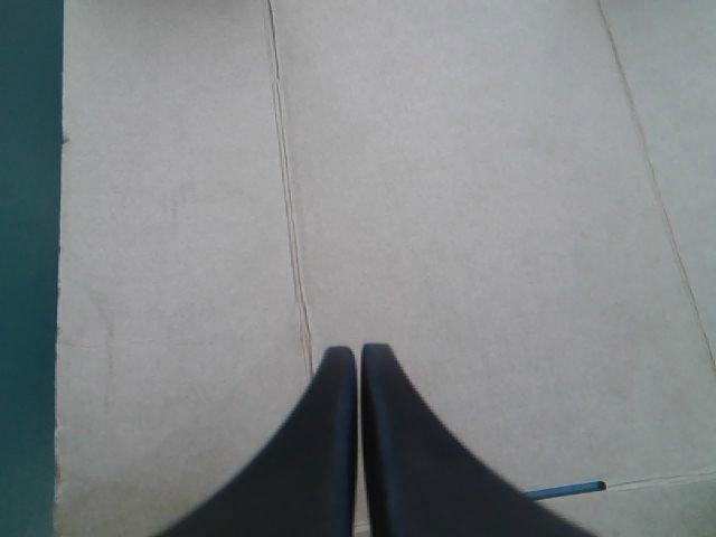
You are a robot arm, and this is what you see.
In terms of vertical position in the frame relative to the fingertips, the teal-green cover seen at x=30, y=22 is further up.
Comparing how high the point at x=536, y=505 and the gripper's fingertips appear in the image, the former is lower.
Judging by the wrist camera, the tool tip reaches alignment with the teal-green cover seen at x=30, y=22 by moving up.
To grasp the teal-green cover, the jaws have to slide left.
